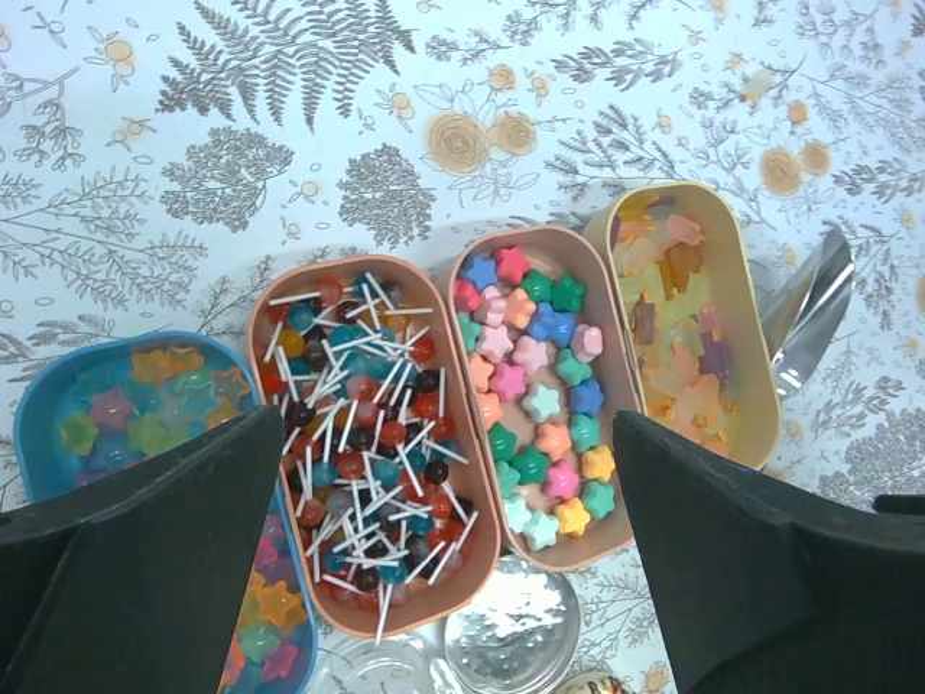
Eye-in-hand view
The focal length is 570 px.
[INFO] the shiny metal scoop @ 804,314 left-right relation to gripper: right
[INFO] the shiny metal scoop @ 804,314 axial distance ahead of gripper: 6.9 inches
